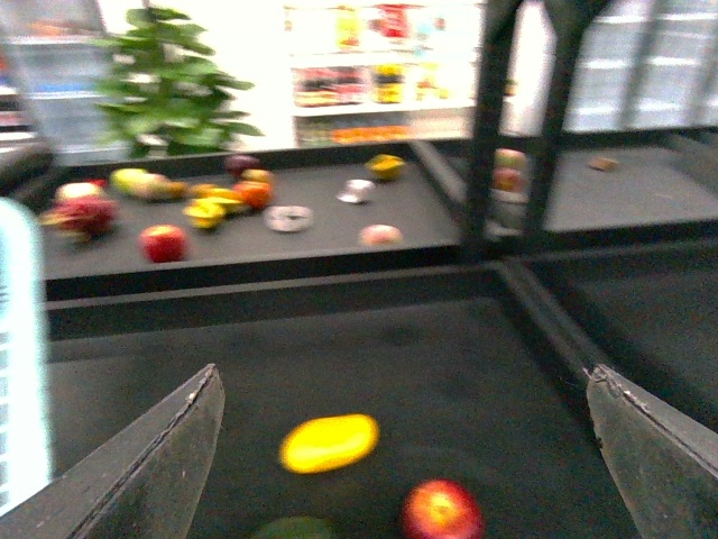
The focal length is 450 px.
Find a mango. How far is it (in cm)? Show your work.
Position in the image: (329, 441)
Endpoints: (325, 417), (333, 468)
Span in the image = sqrt((333 - 325)^2 + (468 - 417)^2) = 52 px
Physical span: about 6.4 cm
Depth = focal length * physical span / span in the image = 450 * 6.4 / 52 = 55.4 cm
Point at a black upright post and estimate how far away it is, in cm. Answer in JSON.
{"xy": [494, 135], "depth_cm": 73.0}
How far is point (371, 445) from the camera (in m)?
0.589
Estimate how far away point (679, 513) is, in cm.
7.4
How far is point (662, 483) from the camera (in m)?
0.077
